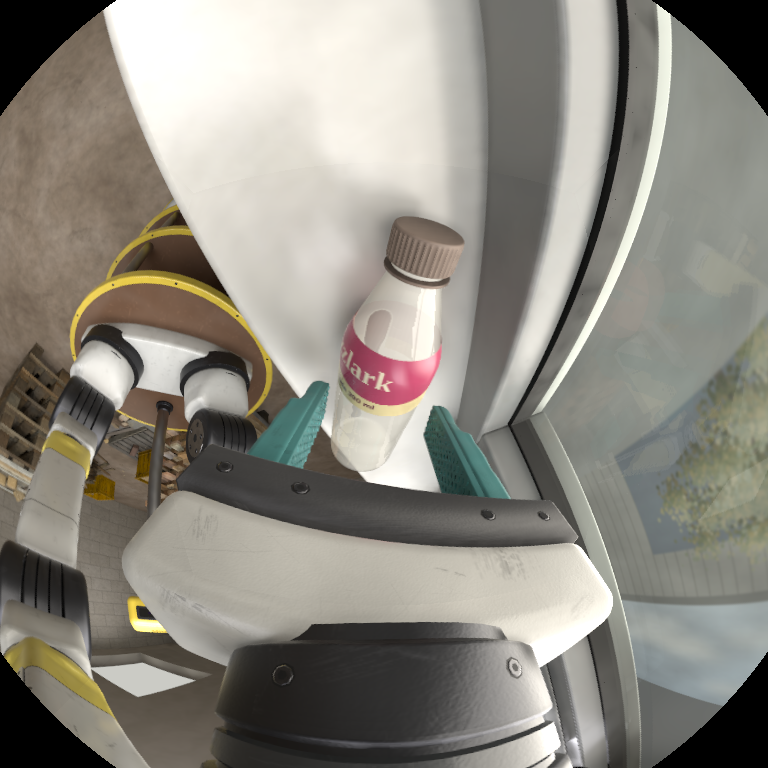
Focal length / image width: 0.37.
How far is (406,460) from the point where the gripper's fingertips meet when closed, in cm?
25.1

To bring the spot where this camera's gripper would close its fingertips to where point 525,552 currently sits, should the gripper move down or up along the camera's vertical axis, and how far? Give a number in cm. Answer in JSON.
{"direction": "down", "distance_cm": 2.3}

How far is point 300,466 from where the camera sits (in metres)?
0.119

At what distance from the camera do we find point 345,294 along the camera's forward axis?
0.152m

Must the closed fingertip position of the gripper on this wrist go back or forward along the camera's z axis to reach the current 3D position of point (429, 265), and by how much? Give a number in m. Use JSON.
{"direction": "back", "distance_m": 0.083}

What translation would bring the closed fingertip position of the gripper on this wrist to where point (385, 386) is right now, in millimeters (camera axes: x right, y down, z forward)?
(5, -16, -44)

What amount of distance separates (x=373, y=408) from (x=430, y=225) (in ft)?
0.325

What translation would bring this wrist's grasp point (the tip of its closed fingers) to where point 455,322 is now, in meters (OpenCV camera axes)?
(0.055, -0.062, 0.009)

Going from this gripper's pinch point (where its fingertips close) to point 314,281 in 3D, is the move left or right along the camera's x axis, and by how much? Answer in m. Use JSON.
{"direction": "left", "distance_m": 0.033}

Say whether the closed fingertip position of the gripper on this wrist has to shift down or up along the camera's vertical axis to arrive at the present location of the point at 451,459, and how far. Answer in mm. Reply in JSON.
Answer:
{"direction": "down", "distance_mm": 18}

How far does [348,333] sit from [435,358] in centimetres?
4.7

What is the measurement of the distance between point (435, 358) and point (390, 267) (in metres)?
0.053

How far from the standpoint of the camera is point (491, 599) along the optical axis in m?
0.041

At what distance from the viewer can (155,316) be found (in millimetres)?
428

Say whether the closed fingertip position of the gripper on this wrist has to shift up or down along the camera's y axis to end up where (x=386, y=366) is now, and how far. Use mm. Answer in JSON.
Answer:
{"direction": "up", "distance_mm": 26}

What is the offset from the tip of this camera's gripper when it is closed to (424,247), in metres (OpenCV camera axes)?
(0.019, -0.068, -0.089)

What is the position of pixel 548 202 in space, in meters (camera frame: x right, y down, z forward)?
(0.062, -0.068, 0.078)

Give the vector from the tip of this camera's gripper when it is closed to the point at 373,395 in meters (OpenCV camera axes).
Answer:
(-0.002, -0.012, -0.037)

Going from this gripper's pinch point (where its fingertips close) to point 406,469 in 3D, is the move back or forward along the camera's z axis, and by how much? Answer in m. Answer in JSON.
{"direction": "forward", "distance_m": 0.268}

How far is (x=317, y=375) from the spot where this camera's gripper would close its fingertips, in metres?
0.054
